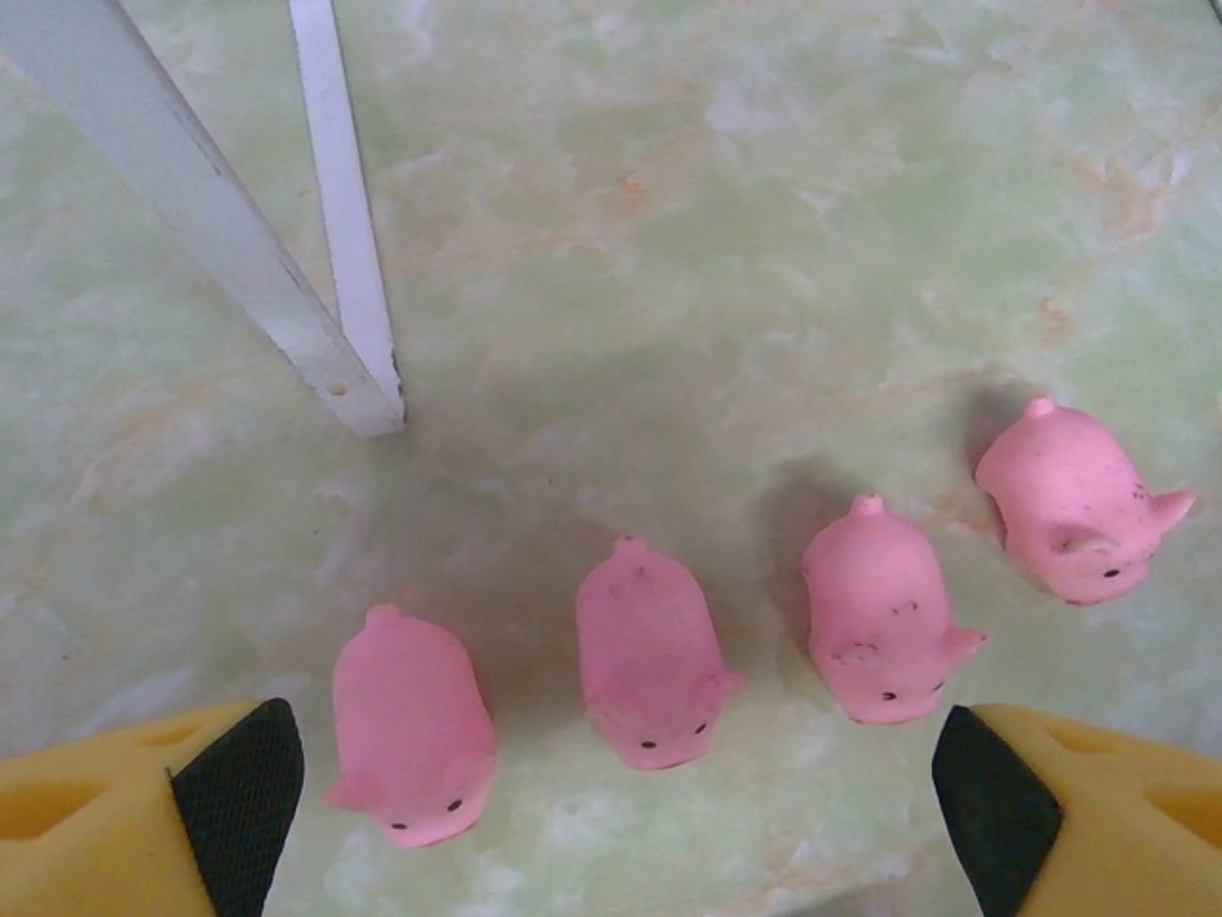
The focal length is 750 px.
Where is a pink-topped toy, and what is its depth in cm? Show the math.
Position in the image: (1083, 520)
Endpoints: (1027, 564), (1118, 446)
Span in the image = sqrt((1118 - 1027)^2 + (564 - 446)^2) = 149 px
Actual span: about 3.4 cm
Distance from the camera = focal length * actual span / span in the image = 750 * 3.4 / 149 = 17.1 cm
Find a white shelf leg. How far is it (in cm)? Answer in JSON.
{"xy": [79, 48], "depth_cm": 7.2}
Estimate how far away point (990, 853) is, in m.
0.084
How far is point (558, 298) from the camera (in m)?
0.200
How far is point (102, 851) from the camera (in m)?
0.062
